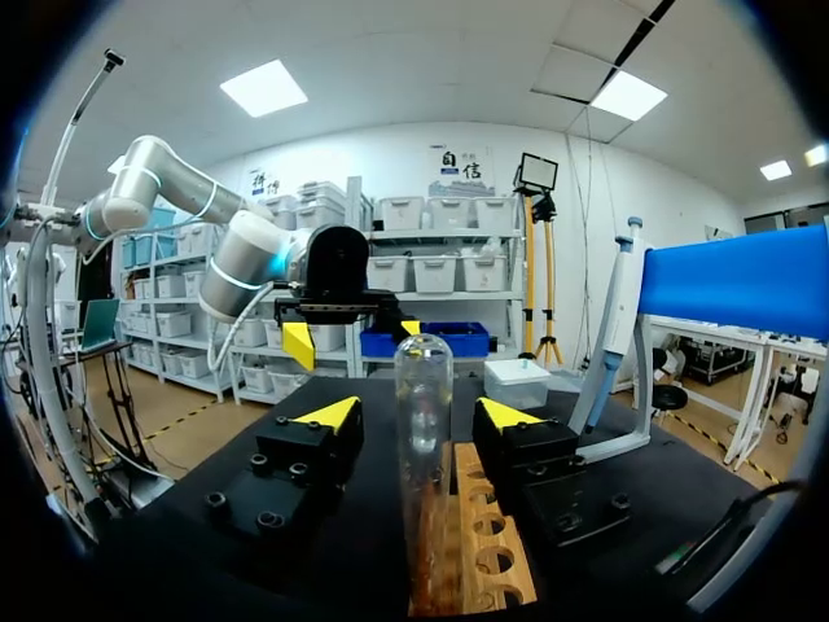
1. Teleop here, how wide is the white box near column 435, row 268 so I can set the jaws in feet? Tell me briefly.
The real width of the white box near column 435, row 268 is roughly 0.8 ft.
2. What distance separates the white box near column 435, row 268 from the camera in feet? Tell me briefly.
Looking through the camera, the white box near column 435, row 268 is about 5.6 ft away.
